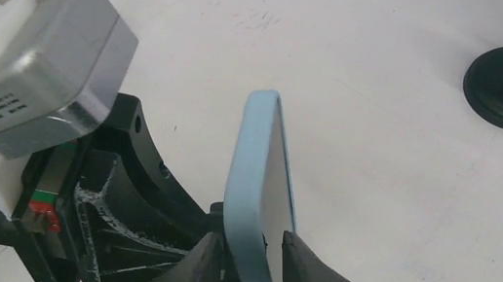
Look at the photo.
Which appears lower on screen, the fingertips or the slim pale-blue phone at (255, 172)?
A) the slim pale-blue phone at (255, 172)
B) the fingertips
B
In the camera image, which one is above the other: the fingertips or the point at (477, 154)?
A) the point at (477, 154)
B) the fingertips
A
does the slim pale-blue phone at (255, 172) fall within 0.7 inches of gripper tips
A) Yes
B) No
B
